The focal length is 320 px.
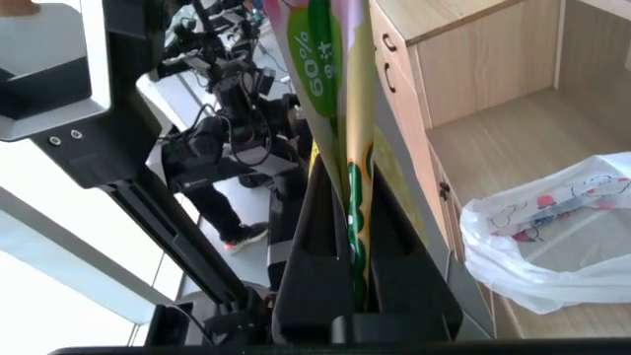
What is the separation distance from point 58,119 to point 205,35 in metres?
1.70

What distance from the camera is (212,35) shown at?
1.81 meters

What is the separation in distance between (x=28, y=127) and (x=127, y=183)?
0.09 metres

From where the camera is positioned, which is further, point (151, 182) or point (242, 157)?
point (242, 157)

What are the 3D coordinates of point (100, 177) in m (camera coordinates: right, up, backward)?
(-0.192, -0.002, -0.288)

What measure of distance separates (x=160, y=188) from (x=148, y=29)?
187 mm

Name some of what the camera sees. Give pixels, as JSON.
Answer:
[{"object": "packet", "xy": [340, 118]}]

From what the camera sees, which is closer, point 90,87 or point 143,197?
point 90,87

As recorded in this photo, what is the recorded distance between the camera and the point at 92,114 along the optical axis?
23.8cm

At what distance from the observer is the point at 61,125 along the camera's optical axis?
0.798ft

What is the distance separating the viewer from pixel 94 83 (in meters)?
0.23

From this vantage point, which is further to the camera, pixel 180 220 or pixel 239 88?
pixel 239 88

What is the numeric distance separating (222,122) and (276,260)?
0.990 feet

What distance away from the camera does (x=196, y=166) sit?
713 millimetres

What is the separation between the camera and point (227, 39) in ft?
6.43

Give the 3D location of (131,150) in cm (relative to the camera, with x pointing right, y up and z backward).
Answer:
(-15.8, 2.1, -27.9)

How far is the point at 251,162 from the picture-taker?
2.237 feet

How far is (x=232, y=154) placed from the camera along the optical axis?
0.69 meters
